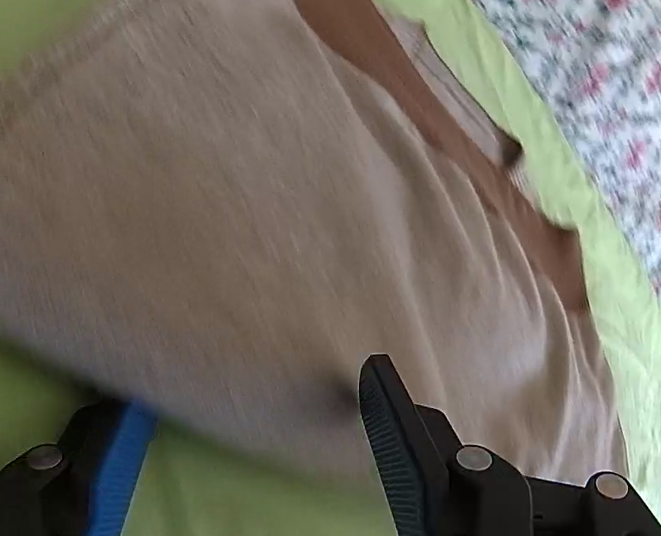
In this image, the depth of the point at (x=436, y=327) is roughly 18.8 cm.
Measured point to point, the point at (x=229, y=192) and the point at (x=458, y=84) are 31.6 cm apart.
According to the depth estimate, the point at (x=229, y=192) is 12.2 cm from the camera.
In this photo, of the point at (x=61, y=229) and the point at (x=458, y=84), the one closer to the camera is the point at (x=61, y=229).
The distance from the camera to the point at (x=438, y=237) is 20.6 cm.
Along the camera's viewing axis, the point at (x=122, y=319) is 9.6 cm out.
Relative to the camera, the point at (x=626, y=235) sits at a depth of 65.3 cm.
